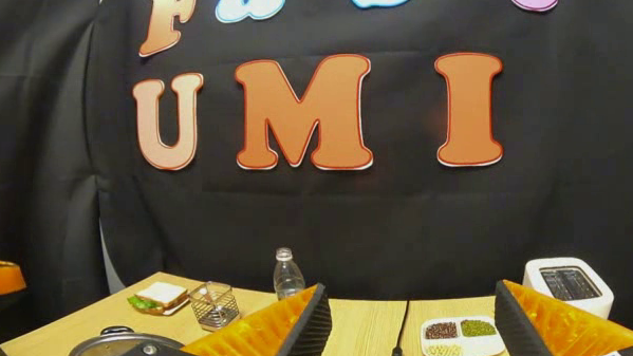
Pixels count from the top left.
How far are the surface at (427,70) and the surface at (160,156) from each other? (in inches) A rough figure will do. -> roughly 33 inches
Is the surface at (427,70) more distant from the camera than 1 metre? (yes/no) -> no
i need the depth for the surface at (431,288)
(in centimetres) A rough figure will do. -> roughly 83 centimetres
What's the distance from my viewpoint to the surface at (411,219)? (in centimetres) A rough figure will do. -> roughly 82 centimetres
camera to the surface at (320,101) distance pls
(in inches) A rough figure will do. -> roughly 33 inches
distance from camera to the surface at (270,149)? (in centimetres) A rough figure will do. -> roughly 89 centimetres
